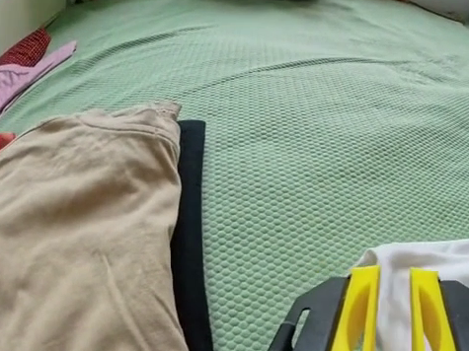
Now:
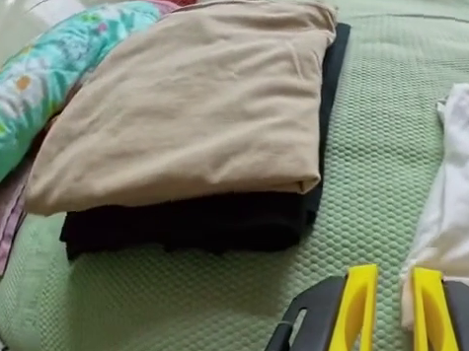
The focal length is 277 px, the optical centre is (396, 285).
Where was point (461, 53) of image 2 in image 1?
[361, 139]
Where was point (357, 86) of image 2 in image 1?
[233, 268]
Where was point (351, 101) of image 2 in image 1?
[231, 309]
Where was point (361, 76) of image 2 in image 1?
[233, 240]
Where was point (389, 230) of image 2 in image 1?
out of view
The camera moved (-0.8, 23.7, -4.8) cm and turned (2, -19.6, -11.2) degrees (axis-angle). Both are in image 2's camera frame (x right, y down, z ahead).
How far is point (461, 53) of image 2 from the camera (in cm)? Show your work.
In image 1: (361, 139)
Lens distortion: too large to triangulate
Depth ≈ 38.8 cm
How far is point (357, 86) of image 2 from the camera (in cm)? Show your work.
In image 1: (233, 268)
Lens distortion: too large to triangulate
Depth ≈ 31.2 cm
